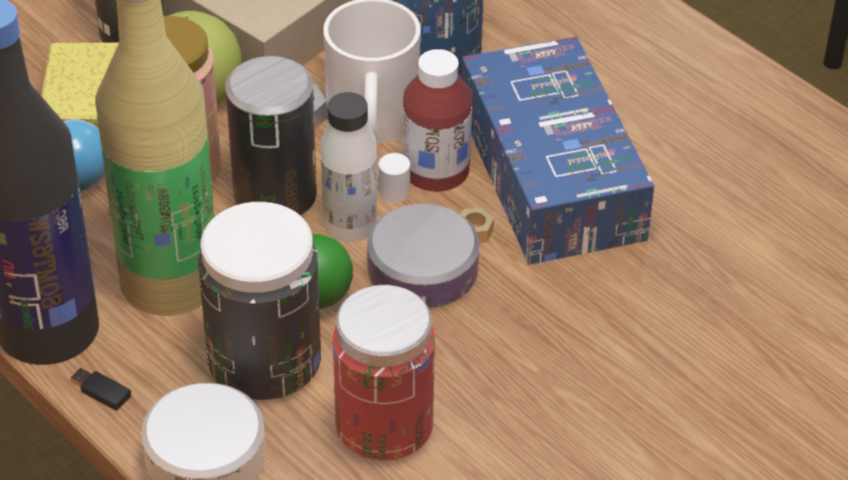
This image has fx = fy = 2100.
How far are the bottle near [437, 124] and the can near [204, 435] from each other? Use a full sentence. The bottle near [437, 124] and the can near [204, 435] are 1.1 feet apart.
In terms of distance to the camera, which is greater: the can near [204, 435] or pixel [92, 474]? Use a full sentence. Comparing the can near [204, 435] with pixel [92, 474], the object at greater depth is pixel [92, 474].
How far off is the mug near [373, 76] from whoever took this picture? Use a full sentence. The estimated depth of the mug near [373, 76] from the camera is 5.4 feet.
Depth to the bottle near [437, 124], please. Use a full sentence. The depth of the bottle near [437, 124] is 5.3 feet.
